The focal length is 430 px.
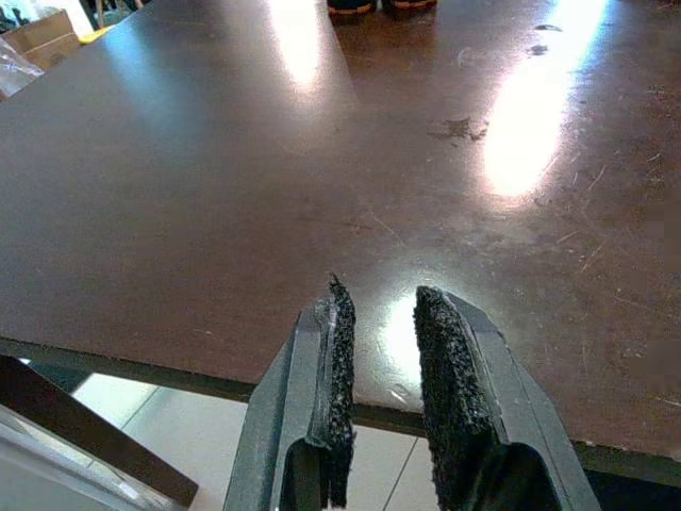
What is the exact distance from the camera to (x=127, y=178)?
31.4 centimetres

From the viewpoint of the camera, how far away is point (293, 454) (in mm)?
68

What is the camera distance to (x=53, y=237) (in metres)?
0.276

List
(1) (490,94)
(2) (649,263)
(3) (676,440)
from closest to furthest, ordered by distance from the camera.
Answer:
(3) (676,440) < (2) (649,263) < (1) (490,94)

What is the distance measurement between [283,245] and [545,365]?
143 mm

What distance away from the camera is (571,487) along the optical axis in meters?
0.064

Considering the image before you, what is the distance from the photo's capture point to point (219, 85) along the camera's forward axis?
1.326 feet

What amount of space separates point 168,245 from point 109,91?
260 mm

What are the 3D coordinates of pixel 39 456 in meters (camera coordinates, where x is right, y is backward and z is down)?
(-0.323, -0.474, 0.227)

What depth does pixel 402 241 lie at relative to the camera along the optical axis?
0.234 meters

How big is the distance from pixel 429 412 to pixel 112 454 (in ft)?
2.189

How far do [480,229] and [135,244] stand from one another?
20.1 centimetres

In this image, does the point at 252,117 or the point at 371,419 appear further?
the point at 252,117

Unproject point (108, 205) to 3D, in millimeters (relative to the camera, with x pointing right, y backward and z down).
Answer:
(-155, -293, -29)

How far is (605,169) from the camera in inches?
10.06

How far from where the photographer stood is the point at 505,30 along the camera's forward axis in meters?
0.417

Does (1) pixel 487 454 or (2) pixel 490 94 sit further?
(2) pixel 490 94

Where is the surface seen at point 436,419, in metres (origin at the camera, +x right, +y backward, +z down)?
(0.019, -0.081, 0.032)

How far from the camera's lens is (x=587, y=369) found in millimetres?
171

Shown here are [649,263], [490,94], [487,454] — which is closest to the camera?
[487,454]

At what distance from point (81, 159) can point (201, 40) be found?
23.0 centimetres
